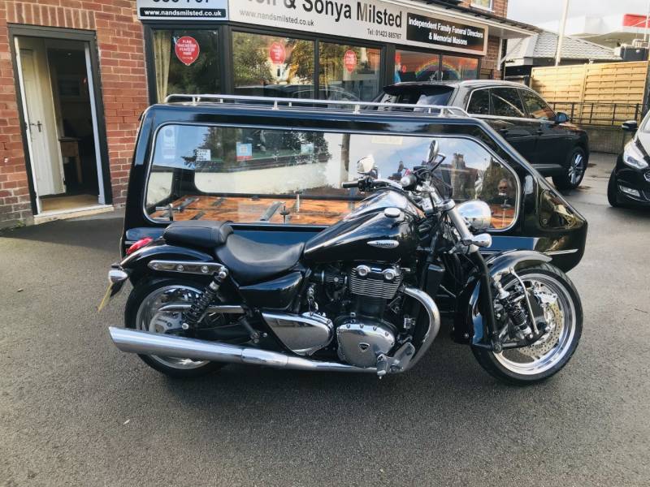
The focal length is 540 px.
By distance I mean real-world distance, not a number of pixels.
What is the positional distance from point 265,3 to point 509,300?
6.82 metres

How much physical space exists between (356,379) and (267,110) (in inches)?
71.6

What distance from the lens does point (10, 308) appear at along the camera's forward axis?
4.39m

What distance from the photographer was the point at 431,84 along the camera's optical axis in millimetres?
7434

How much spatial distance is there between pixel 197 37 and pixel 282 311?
6.30m

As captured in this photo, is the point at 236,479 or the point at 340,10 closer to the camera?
the point at 236,479

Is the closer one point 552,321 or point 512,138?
point 552,321

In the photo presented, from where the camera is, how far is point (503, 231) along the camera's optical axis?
3.69 m

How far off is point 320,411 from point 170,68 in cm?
653

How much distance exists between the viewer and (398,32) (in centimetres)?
1065

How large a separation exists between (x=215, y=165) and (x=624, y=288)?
381 cm

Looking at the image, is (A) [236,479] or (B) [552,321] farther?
(B) [552,321]

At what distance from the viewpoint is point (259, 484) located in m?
2.46

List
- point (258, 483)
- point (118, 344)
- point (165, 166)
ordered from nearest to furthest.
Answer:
point (258, 483) → point (118, 344) → point (165, 166)

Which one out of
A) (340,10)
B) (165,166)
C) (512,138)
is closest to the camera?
(165,166)

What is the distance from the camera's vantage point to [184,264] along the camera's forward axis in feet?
9.72

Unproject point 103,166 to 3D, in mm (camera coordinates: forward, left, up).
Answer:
(7711, 3179, 1102)

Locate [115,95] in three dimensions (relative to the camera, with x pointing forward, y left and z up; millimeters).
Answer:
(7492, 2919, 2069)

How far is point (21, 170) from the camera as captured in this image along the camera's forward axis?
6867mm

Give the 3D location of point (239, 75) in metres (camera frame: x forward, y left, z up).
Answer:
(8.34, 1.33, 2.62)

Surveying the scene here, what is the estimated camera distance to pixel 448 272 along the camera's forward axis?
10.4ft

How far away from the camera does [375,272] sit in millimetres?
2842

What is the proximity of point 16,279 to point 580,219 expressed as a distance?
16.2ft
